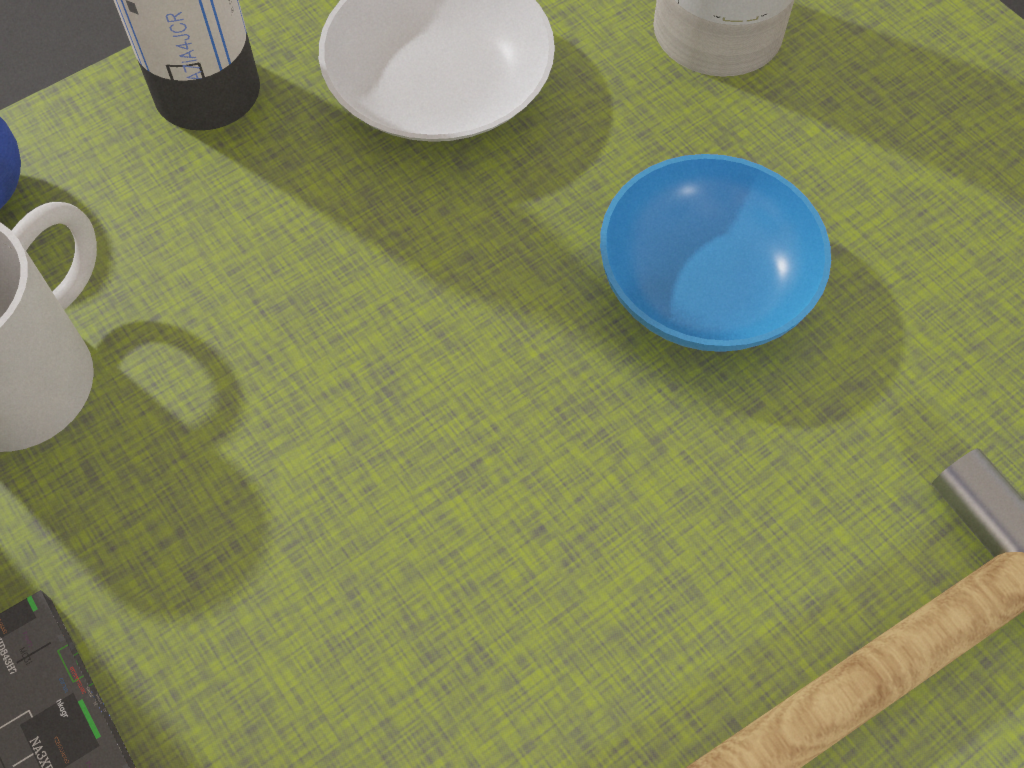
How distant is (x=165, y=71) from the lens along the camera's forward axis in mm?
608

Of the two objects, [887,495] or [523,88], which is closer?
[887,495]

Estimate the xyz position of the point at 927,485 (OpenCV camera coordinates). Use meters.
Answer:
(0.196, 0.048, 0.552)

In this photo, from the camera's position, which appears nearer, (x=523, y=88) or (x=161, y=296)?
(x=161, y=296)

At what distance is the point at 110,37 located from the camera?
1785 millimetres

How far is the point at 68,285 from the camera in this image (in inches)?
22.42

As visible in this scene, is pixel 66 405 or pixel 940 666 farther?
pixel 66 405

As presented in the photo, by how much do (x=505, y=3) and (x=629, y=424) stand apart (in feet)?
0.86

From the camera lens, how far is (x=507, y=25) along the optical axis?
66.8 centimetres

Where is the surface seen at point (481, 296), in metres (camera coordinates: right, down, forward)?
(-0.016, -0.045, 0.599)

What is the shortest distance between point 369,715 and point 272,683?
45 millimetres

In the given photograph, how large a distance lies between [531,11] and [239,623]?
0.37 metres

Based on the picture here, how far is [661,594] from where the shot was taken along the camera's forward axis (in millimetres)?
526

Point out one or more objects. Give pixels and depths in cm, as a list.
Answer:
- mug (41,332): 51.4 cm

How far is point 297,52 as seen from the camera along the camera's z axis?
67.4 centimetres

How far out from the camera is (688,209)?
2.013 feet

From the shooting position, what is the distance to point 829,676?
489 mm

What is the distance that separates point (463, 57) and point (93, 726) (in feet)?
1.32
